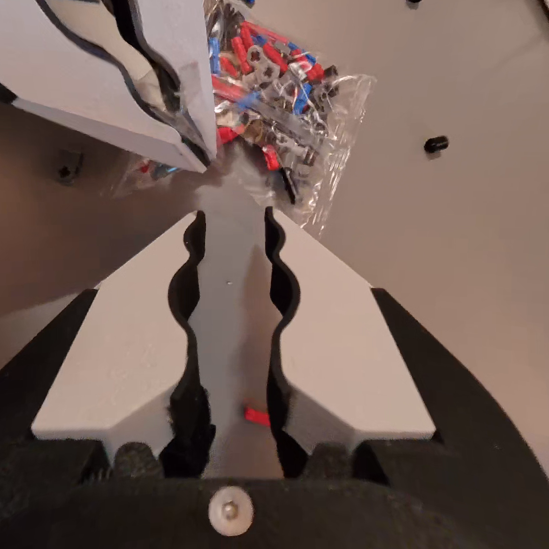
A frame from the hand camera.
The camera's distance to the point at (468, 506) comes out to 2 inches.
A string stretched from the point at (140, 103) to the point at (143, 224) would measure 3 inches.
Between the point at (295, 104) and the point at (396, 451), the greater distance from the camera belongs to the point at (295, 104).
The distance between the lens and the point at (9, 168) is 6 inches.
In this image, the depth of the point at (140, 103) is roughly 4 inches.
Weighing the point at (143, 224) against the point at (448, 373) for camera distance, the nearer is the point at (448, 373).
